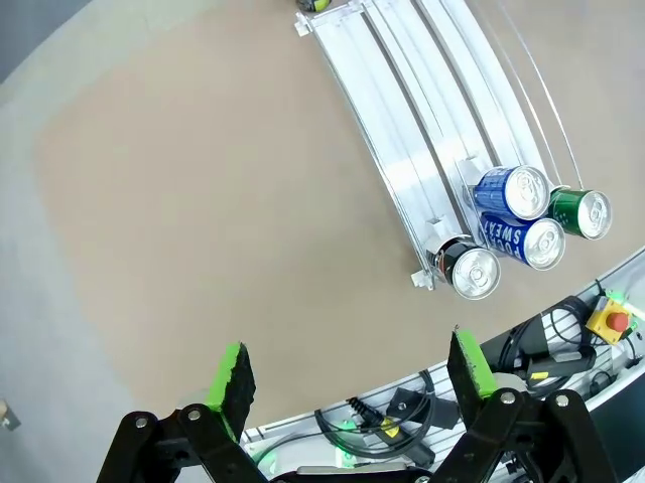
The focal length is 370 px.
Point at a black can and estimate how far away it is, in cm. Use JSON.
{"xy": [469, 267], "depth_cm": 33.9}
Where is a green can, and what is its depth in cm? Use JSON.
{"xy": [583, 211], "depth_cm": 30.6}
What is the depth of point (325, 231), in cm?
46.7
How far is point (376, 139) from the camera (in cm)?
43.7
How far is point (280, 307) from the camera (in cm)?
48.6
